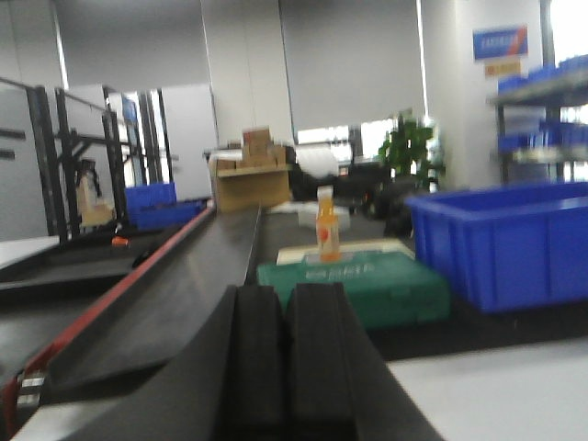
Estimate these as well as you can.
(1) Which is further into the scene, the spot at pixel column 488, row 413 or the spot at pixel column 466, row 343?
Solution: The spot at pixel column 466, row 343
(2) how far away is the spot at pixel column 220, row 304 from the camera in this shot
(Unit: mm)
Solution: 115 millimetres
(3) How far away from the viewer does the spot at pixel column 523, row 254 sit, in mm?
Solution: 819 millimetres
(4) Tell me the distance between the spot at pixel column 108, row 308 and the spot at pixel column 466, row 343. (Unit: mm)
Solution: 709 millimetres
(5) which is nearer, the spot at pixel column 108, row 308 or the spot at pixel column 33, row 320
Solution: The spot at pixel column 108, row 308
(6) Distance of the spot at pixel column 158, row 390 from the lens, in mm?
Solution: 82 millimetres
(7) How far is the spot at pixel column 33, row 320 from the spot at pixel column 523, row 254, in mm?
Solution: 1385 millimetres
